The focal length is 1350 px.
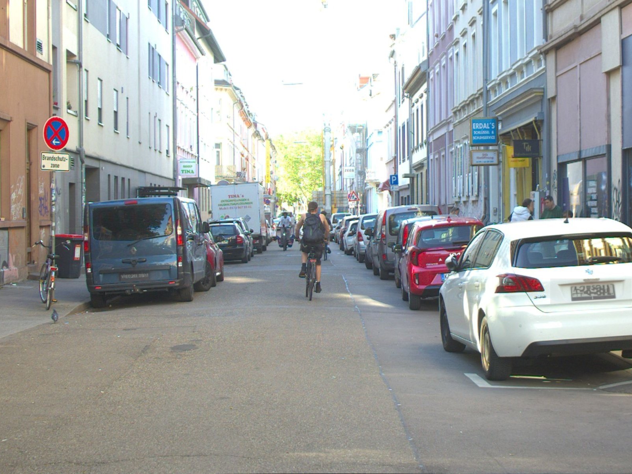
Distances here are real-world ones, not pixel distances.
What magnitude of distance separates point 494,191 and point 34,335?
2656 centimetres

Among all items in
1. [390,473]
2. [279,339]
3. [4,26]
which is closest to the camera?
[390,473]

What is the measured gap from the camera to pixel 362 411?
10.5m

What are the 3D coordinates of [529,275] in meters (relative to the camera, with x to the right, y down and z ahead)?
(1.94, 0.34, 12.25)

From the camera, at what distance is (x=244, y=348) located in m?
15.2

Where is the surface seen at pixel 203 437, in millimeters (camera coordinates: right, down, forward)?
(-773, 1371, 9335)

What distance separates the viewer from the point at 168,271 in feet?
79.3

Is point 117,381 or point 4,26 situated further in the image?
point 4,26

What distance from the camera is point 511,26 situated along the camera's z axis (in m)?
38.1

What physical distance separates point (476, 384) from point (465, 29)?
131 feet

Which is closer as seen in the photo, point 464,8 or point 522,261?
point 522,261

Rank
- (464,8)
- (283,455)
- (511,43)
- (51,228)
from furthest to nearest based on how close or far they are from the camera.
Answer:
(464,8), (511,43), (51,228), (283,455)

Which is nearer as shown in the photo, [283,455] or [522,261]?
[283,455]

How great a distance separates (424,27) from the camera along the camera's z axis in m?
71.2

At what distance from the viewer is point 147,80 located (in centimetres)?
5054

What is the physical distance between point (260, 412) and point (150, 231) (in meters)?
14.4

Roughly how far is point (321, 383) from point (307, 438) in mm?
2800

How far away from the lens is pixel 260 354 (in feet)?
47.6

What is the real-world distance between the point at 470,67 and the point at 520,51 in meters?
12.8

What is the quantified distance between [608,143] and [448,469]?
697 inches

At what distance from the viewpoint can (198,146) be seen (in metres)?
71.4

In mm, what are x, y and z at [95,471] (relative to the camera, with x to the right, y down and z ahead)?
(-1340, 1415, 8234)

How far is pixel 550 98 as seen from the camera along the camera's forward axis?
31.1m
